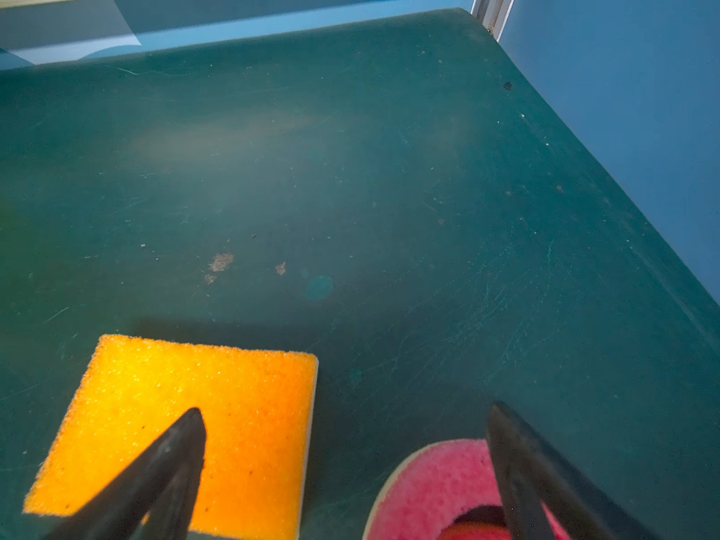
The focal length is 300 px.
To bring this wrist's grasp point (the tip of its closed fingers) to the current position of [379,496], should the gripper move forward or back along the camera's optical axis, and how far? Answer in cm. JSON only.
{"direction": "forward", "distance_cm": 5.1}

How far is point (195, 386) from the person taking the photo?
14.8cm

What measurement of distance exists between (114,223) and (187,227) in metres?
0.055

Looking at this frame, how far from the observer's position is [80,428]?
138 millimetres

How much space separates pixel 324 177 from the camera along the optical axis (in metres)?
0.237

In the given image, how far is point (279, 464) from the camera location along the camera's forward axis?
13.9 cm

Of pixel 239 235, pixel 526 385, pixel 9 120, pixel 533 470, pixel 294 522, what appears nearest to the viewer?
pixel 533 470

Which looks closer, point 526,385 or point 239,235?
point 526,385

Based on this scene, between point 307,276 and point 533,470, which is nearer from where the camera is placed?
point 533,470

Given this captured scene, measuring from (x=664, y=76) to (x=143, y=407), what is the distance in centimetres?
39.9

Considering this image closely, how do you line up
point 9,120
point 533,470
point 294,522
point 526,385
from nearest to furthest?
point 533,470 → point 294,522 → point 526,385 → point 9,120

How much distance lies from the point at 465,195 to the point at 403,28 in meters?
0.240

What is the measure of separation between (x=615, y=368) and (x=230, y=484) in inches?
8.17

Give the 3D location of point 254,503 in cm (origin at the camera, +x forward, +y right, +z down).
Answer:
(13.3, -4.5, 9.2)

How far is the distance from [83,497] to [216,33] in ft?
1.294

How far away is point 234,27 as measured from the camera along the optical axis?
31.8 centimetres

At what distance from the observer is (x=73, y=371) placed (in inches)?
6.51

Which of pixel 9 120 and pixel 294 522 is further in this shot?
pixel 9 120

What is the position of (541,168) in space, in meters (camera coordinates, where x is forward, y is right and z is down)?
(0.250, 0.145, -0.077)

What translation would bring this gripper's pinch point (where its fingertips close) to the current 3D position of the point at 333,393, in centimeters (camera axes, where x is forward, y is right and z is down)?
(7.2, -0.8, 1.9)

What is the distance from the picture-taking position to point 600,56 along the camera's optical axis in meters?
0.271

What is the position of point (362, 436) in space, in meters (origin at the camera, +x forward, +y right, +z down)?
(0.162, 0.001, 0.079)

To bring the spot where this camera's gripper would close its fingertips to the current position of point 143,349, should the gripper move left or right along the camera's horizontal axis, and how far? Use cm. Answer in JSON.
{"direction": "left", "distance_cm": 10.5}

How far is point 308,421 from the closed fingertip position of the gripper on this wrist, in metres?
0.059

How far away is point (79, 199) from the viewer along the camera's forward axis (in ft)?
0.712

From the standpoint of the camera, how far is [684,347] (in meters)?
0.191

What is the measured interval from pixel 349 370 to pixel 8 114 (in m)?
0.387
